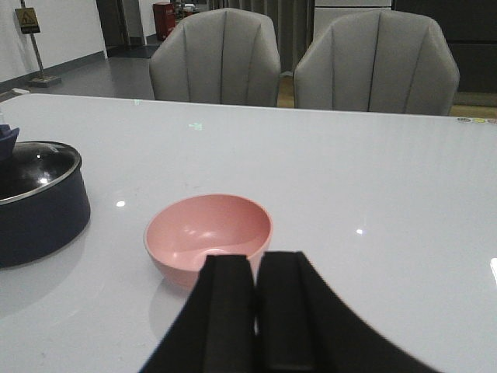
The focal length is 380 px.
Prompt: Find the left/right offset of the pink bowl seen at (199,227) relative to the tips of the gripper.
(1) right by 6 centimetres
(2) left by 6 centimetres
Response: 2

Prompt: Ignoring left-right and up-down, how far ahead of the fingers along the approach axis is the pink bowl?
(1) 18 centimetres
(2) 30 centimetres
(3) 6 centimetres
(4) 10 centimetres
Response: 2

Prompt: Should the TCP slide left or right to align with the pot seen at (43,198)?
(1) right
(2) left
Response: 2

